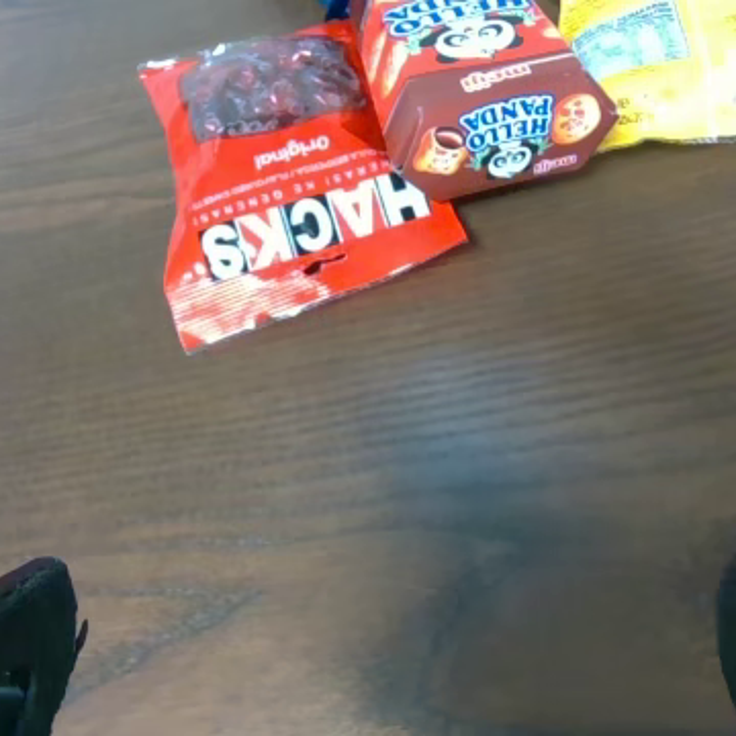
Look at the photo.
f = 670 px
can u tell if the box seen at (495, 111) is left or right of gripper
Right

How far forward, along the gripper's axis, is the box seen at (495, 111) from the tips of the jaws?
About 17.8 centimeters

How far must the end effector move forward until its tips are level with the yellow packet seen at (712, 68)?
About 21.6 centimeters

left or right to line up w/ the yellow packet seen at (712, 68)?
Right

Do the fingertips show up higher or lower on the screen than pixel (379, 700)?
Higher

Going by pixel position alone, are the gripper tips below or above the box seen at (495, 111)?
Below

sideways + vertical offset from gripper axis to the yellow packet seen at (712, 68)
Right 12.8 centimeters; up 7.0 centimeters

